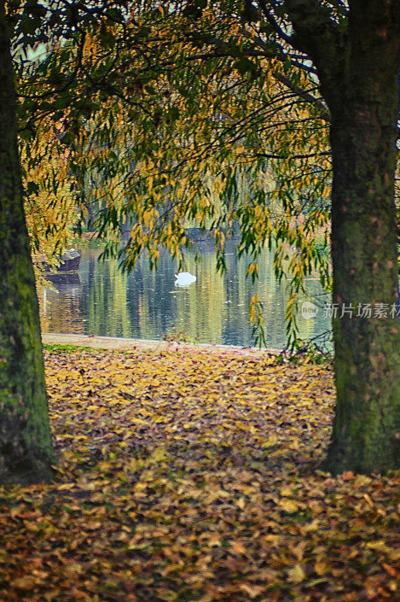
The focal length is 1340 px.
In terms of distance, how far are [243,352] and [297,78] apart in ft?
29.7

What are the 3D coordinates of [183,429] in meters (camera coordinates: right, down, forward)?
(-0.16, 1.26, 13.17)

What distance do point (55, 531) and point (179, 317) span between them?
31008 millimetres

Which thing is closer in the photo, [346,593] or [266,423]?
[346,593]

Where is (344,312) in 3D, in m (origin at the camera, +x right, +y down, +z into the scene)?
(0.96, 0.07, 8.89)

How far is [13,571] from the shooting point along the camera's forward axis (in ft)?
22.4

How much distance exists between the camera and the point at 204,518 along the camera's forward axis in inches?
331

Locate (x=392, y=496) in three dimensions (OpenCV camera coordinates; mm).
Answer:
(1205, 1221, 8344)

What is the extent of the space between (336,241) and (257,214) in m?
5.71

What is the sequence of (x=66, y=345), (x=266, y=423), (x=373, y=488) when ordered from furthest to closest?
(x=66, y=345)
(x=266, y=423)
(x=373, y=488)

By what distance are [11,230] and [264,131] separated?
20.8 ft

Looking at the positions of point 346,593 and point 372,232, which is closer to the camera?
point 346,593

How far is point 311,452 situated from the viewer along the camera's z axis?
1095 cm

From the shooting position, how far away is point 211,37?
12767 millimetres

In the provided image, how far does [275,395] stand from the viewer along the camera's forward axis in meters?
15.6

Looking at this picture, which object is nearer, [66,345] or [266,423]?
[266,423]

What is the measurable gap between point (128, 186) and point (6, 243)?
467 centimetres

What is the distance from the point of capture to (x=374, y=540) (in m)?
7.25

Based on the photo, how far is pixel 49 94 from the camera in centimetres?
1131

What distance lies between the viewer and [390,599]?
598 cm

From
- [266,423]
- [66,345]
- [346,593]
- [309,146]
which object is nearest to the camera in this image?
[346,593]

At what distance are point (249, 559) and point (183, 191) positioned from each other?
7162mm

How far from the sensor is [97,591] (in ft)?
21.7
